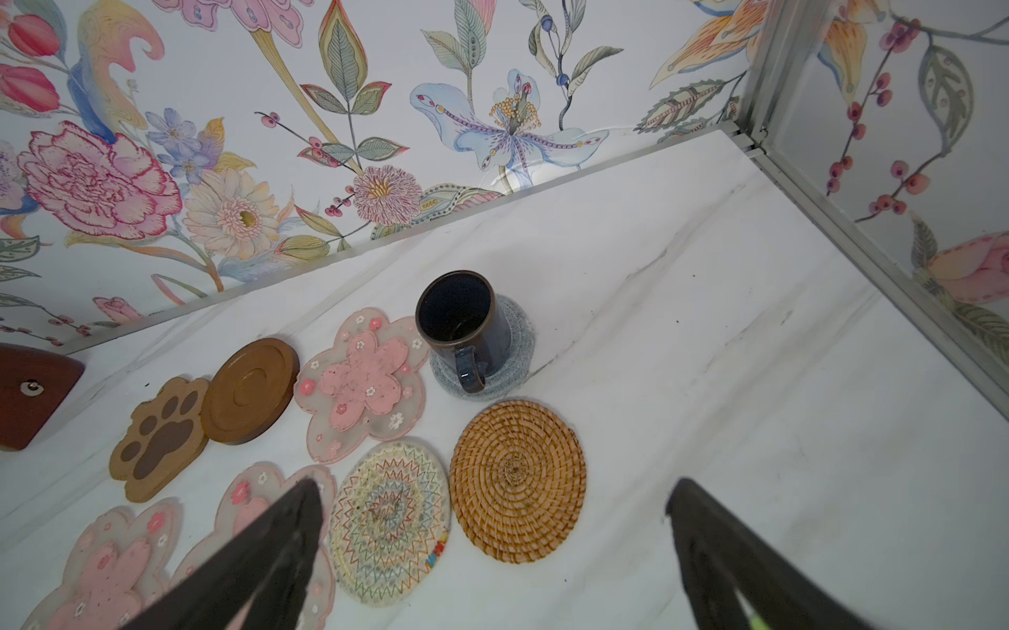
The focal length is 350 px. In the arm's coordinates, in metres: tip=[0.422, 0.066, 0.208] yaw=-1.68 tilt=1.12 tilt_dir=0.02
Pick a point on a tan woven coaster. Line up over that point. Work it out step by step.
Tan woven coaster: at (519, 479)
Going straight down, the gripper lands at: (560, 543)
Gap right in the picture ≈ -0.026 m
Gap up in the picture ≈ 0.039 m
Picture right, in the arm's axes = (cos(yaw), sin(yaw)) = (cos(-1.68), sin(-1.68)) = (-0.109, -0.994)
Picture up, in the arm's axes = (-sin(yaw), cos(yaw)) = (0.994, -0.109)
Move = gap right * picture right + gap up * picture up = -0.026 * (-0.109, -0.994) + 0.039 * (0.994, -0.109) = (0.042, 0.022) m
Goal = tip + move = (0.422, 0.066) + (0.042, 0.022) = (0.464, 0.088) m
Distance to move = sqrt(0.042^2 + 0.022^2) = 0.047 m
Lined up already (within 0.02 m)? 0.047 >= 0.02, so no
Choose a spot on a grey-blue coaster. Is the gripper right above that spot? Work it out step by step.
Grey-blue coaster: at (519, 355)
Going straight down, the gripper lands at: (560, 543)
Gap right in the picture ≈ -0.020 m
Gap up in the picture ≈ 0.137 m
Picture right, in the arm's axes = (cos(yaw), sin(yaw)) = (cos(-1.68), sin(-1.68)) = (-0.109, -0.994)
Picture up, in the arm's axes = (-sin(yaw), cos(yaw)) = (0.994, -0.109)
Move = gap right * picture right + gap up * picture up = -0.020 * (-0.109, -0.994) + 0.137 * (0.994, -0.109) = (0.138, 0.005) m
Goal = tip + move = (0.422, 0.066) + (0.138, 0.005) = (0.560, 0.071) m
Distance to move = sqrt(0.138^2 + 0.005^2) = 0.138 m
Lined up (within 0.02 m)? 0.138 >= 0.02, so no
